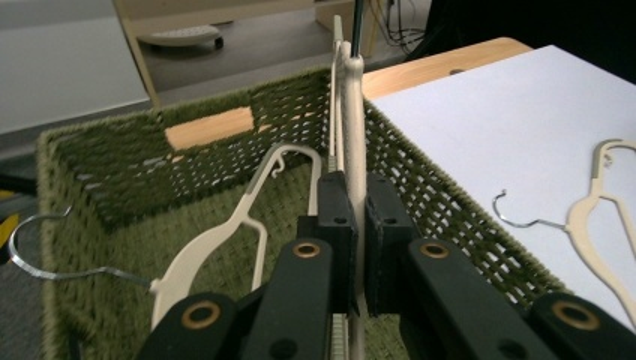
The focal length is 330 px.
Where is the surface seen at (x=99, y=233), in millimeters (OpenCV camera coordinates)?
(-195, 49, 290)

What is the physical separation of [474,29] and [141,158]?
159.1 cm

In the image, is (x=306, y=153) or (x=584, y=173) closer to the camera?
(x=306, y=153)

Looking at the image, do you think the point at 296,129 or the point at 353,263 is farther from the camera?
the point at 296,129

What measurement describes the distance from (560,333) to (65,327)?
0.212 meters

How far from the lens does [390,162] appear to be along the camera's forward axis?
0.288 meters

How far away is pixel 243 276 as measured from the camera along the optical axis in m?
0.296

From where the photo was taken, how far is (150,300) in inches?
10.94

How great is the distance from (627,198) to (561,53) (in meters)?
0.416

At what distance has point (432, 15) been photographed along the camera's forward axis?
59.33 inches

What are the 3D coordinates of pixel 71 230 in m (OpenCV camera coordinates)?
(-0.170, 0.035, 0.222)

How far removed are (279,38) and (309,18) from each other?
35.1 centimetres

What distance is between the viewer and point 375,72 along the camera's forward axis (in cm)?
59.8

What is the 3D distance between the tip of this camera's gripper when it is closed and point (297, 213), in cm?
23.5

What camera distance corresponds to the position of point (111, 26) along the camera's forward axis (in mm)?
1094

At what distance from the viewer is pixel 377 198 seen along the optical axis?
90mm

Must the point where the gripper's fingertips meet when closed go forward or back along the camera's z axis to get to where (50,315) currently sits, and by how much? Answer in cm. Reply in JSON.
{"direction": "forward", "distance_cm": 4.6}

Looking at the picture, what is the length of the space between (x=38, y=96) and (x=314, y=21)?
5.093ft

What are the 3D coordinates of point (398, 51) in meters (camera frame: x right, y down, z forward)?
(0.476, -0.745, 1.890)

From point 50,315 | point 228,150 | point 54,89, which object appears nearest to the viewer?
point 50,315

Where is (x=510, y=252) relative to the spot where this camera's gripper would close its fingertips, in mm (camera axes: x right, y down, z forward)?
(113, 40, 93)

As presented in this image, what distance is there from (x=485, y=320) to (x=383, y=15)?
206.7cm

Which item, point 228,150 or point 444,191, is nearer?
point 444,191

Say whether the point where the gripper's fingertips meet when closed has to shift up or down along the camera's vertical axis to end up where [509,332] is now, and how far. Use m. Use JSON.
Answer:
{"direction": "down", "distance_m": 0.017}

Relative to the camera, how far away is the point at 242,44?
1826 mm

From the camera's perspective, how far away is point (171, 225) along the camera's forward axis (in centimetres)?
32.6

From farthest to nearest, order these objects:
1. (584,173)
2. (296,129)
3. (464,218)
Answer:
(584,173) → (296,129) → (464,218)
